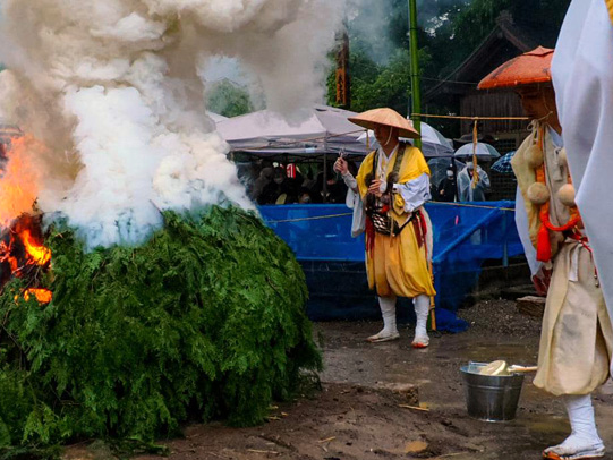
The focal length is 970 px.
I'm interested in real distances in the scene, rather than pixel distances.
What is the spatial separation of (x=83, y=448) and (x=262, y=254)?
1.68 metres

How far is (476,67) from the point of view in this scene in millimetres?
22389

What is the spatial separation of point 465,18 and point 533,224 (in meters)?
18.3

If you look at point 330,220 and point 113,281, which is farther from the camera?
point 330,220

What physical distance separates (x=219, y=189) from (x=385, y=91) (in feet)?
64.4

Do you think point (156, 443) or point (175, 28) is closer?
point (156, 443)

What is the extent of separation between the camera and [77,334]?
5087mm

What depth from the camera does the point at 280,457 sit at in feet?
17.1

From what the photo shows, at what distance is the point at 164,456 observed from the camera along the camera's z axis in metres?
4.99

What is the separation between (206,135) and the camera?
6.38 metres

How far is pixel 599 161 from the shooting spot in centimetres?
197

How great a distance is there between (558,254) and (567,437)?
3.82 feet

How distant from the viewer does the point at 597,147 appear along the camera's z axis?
6.40 ft

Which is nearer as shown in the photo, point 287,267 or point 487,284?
point 287,267

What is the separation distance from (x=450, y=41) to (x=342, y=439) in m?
21.3

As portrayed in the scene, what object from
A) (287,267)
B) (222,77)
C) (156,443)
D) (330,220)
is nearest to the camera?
(156,443)

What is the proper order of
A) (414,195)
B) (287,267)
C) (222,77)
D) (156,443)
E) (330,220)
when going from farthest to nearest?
(330,220) → (414,195) → (222,77) → (287,267) → (156,443)

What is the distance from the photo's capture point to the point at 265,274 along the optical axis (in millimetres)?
5856

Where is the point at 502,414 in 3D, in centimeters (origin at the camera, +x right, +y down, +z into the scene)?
(122, 115, 646)

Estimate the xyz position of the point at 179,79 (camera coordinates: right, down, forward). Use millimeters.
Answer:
(-851, -1011, 6468)

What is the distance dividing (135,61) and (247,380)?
7.07ft

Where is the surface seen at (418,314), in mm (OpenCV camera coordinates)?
(1030, 778, 9423)

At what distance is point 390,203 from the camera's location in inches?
367
